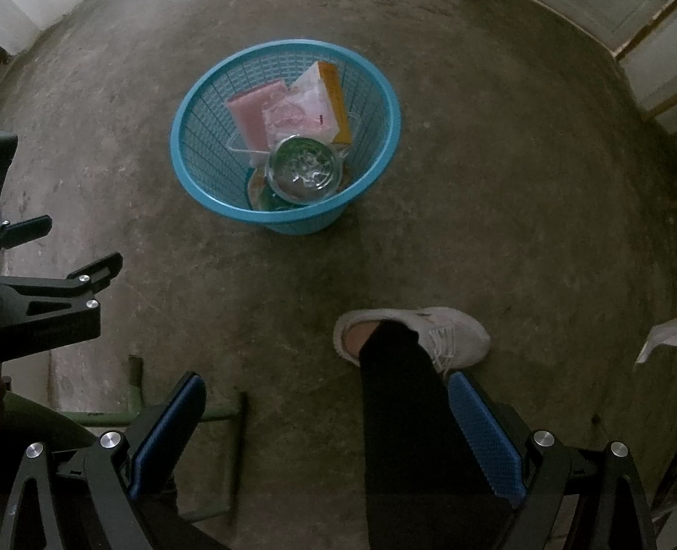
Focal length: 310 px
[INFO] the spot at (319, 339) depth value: 48.3 cm
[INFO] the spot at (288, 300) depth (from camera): 48.9 cm
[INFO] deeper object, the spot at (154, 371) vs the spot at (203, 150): The spot at (154, 371)
